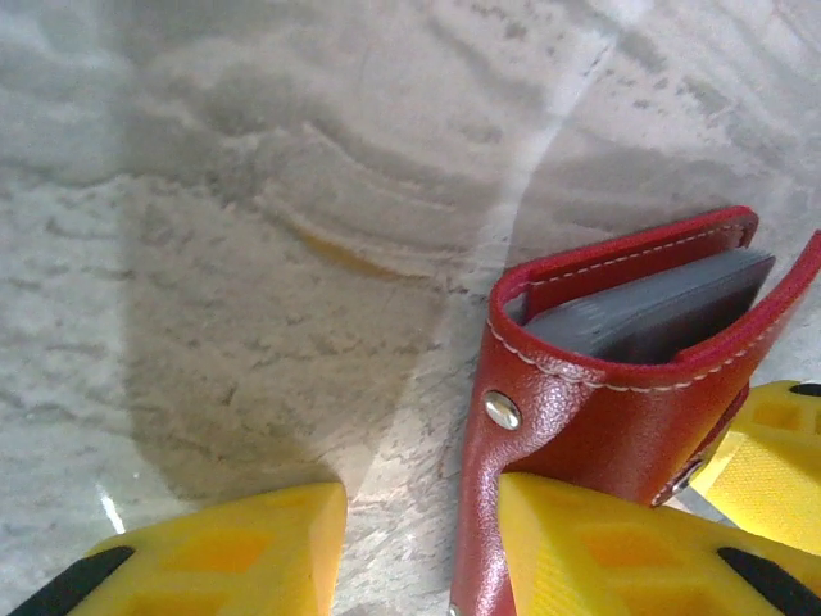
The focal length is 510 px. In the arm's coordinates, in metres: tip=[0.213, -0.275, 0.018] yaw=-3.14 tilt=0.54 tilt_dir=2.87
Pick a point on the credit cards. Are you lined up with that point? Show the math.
Credit cards: pixel (654, 320)
Going straight down, the gripper lands at: (405, 471)
Offset right in the picture: about 0.038 m
Offset up in the picture: about 0.033 m
Picture right, in the arm's axes = (cos(yaw), sin(yaw)) = (cos(-3.14), sin(-3.14)) = (-1.000, -0.002)
Picture up, in the arm's axes = (-sin(yaw), cos(yaw)) = (0.002, -1.000)
Move = offset right * picture right + offset up * picture up = 0.038 * (-1.000, -0.002) + 0.033 * (0.002, -1.000) = (-0.038, -0.033) m
Goal = tip + move = (0.213, -0.275) + (-0.038, -0.033) = (0.175, -0.308) m
Distance to move = sqrt((-0.038)^2 + (-0.033)^2) = 0.050 m
Lined up (within 0.02 m)? 0.050 >= 0.02, so no
